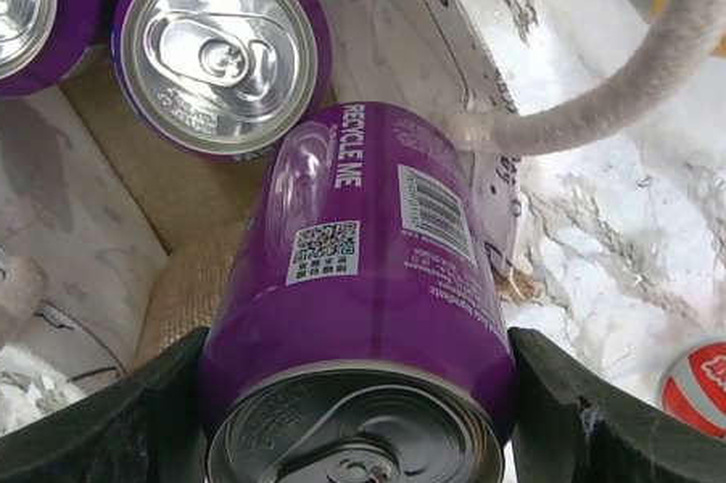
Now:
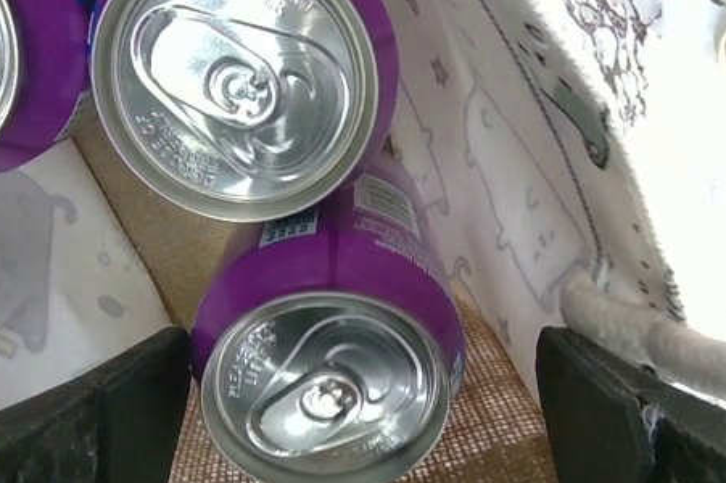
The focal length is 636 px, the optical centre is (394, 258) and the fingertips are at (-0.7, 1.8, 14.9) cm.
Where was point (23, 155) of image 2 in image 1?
[44, 80]
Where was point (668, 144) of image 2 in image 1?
[558, 42]
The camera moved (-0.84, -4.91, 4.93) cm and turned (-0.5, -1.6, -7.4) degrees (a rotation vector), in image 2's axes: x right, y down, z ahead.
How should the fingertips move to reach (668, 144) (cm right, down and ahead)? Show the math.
Same point in image 1: (558, 42)
Lens distortion: small
Corrected for the turn = (558, 42) rotated by (0.5, 1.6, 7.4) degrees = (605, 58)
Disparity in y = 58 - 144 = -86 px
Pixels from centre = 58 - 258 = -200 px
Depth = (focal length * move down - pixels from centre * move ahead) / disparity = (636 * (-4.91) - (-200) * 4.93) / (-86) = (-3122.76 - (-986)) / (-86) = -2136.76 / (-86) = 24.8 cm
Right of the camera = (x - centre x) * depth / focal length = (668 - 394) * 24.8 / 636 = 10.7 cm
Down from the camera = (y - centre y) * depth / focal length = (144 - 258) * 24.8 / 636 = -4.4 cm
From the fingertips = (right, down, depth) - fingertips = (10.7, -4.4, 24.8) - (-0.7, 1.8, 14.9) = (11.4, -6.2, 9.9) cm
Between the fingers? no
